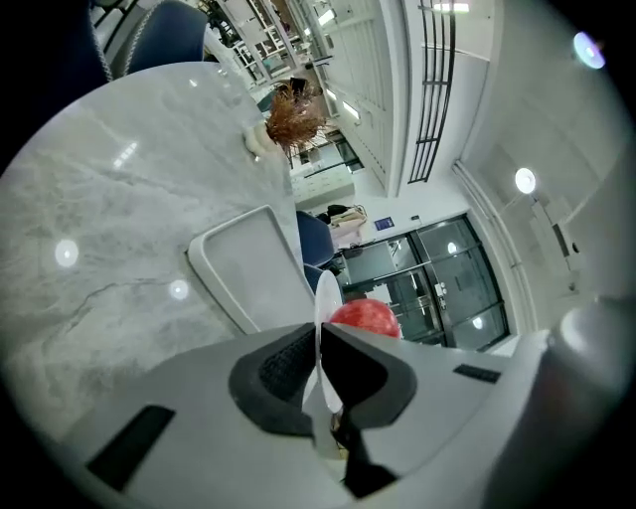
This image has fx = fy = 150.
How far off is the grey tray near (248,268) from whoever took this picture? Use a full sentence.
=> The grey tray near (248,268) is at a depth of 0.9 feet.
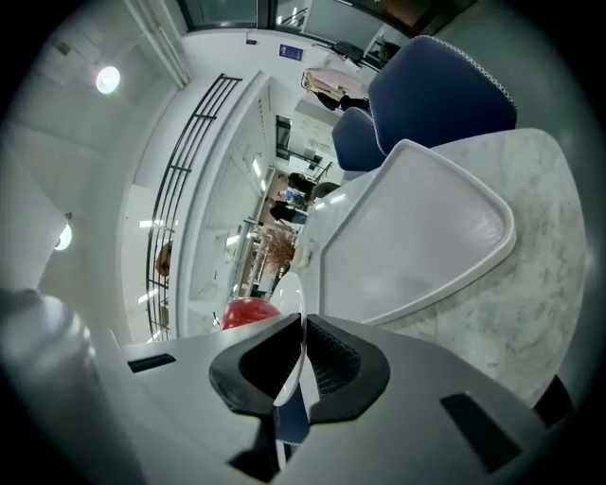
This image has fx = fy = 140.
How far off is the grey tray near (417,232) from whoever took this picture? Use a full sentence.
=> The grey tray near (417,232) is at a depth of 0.5 feet.
